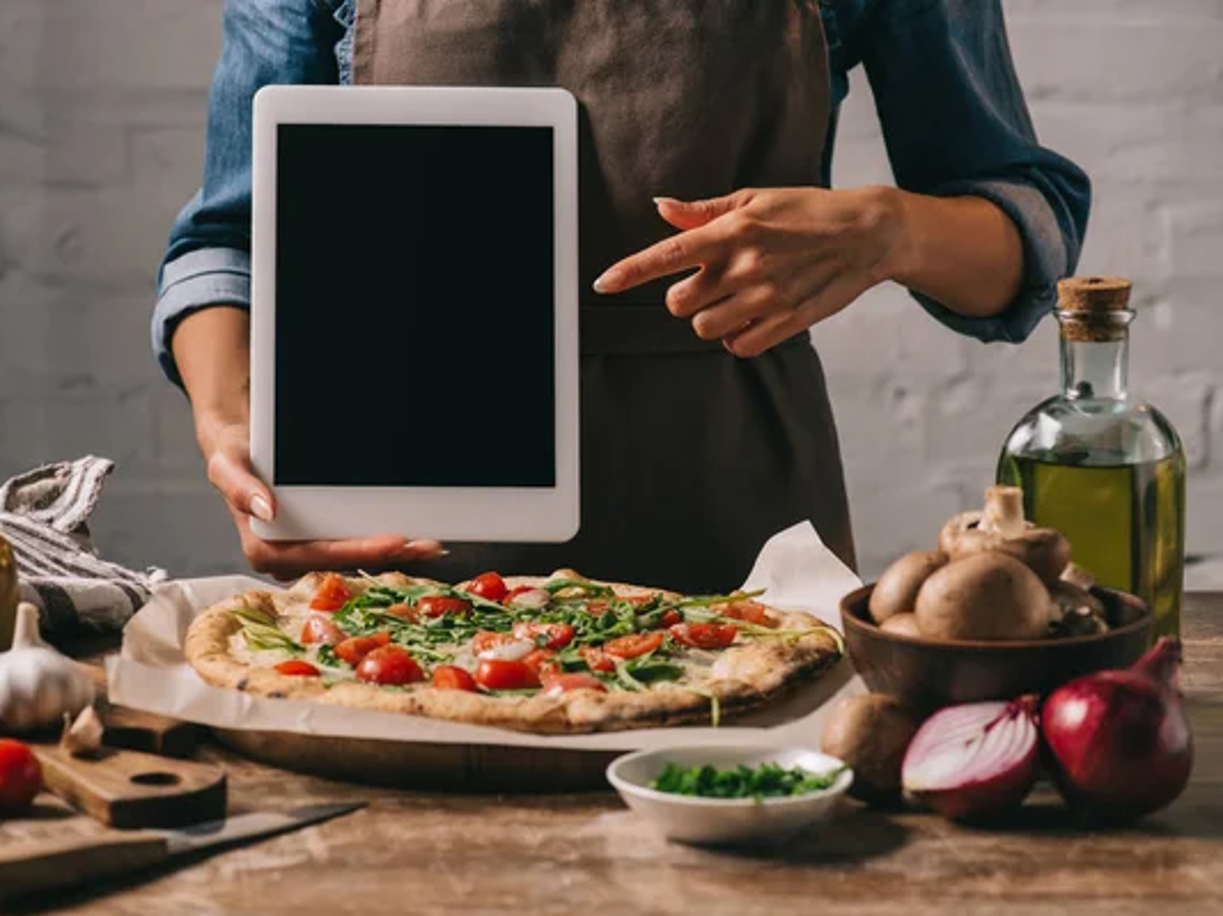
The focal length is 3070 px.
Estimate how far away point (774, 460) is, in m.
1.872
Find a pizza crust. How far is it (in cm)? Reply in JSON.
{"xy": [526, 715], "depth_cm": 140.5}
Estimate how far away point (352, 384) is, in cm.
166.6
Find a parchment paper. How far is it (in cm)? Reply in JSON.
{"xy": [239, 710], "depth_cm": 142.2}
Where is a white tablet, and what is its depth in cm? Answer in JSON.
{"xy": [416, 313], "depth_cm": 168.0}
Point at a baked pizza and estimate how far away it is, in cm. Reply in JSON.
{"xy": [512, 648], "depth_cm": 152.8}
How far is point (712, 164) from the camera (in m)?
1.814
